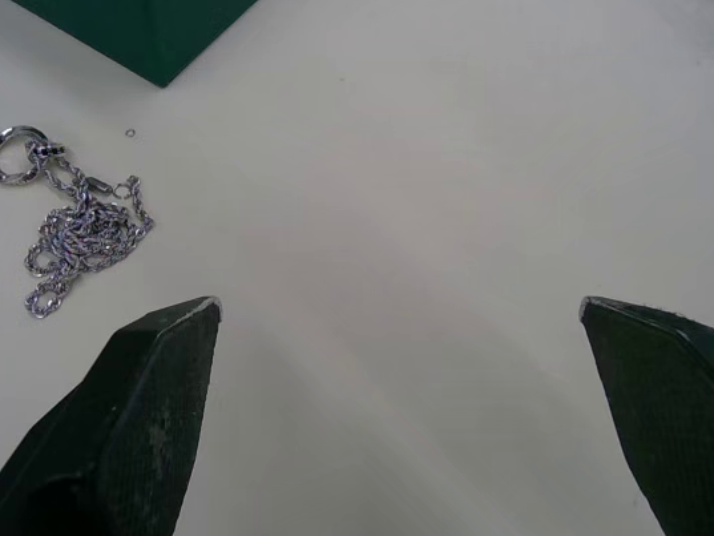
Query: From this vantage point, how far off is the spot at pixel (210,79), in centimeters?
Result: ~20.1 cm
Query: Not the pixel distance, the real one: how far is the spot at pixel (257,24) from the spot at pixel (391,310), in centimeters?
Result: ~13.3 cm
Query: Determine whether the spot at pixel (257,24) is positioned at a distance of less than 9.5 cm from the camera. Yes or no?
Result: no
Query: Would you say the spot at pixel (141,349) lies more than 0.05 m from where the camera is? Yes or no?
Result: yes
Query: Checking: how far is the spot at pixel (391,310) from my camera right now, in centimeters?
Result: ~17.0 cm
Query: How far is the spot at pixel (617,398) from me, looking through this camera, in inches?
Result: ~3.5 in
